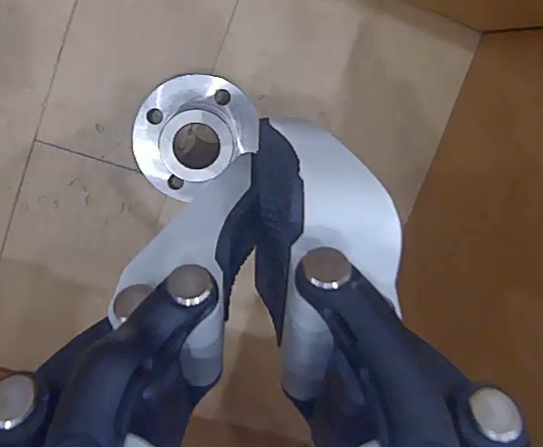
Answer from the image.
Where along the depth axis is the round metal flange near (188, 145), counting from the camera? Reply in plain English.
Somewhere near 21.0 centimetres.
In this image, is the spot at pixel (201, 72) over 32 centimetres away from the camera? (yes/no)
No
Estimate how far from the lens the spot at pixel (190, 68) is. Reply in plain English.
About 20.0 centimetres from the camera.
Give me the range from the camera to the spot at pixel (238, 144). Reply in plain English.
That's 20.9 centimetres.
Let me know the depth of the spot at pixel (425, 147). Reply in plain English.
The spot at pixel (425, 147) sits about 22.3 centimetres away.
